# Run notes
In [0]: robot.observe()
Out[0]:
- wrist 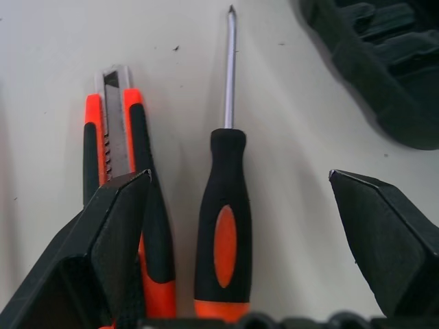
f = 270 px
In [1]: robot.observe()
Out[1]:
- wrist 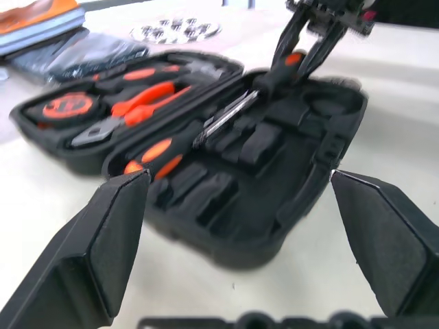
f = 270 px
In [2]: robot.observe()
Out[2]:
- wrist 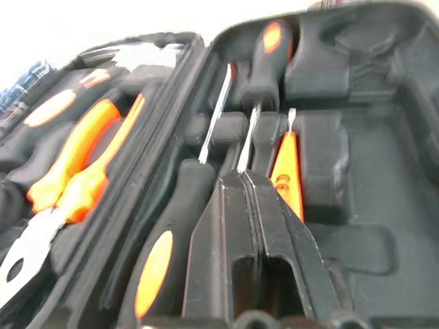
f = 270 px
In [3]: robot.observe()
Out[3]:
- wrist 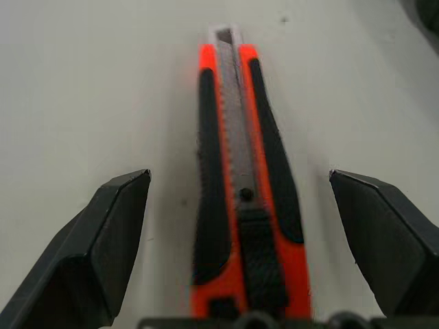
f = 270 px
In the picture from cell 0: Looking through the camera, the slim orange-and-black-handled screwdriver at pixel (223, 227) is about 11.2 centimeters away.
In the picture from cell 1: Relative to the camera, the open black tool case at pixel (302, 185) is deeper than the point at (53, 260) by 12.2 centimeters.
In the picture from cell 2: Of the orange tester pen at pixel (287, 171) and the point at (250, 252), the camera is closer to the point at (250, 252).
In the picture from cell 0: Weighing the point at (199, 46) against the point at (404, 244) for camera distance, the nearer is the point at (404, 244).
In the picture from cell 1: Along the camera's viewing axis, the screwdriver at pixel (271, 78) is 26.9 centimeters out.
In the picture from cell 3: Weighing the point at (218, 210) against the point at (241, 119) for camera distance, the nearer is the point at (218, 210).
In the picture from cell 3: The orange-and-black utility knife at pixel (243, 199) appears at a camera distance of 8.7 centimeters.
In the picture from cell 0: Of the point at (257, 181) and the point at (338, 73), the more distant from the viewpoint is the point at (338, 73).
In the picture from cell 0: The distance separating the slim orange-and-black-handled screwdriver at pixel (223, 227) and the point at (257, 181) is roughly 3.0 centimeters.
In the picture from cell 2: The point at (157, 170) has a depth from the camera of 13.0 centimeters.
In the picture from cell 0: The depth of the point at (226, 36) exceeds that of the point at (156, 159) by 2.9 centimeters.
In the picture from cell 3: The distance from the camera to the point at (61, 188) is 10.6 centimeters.
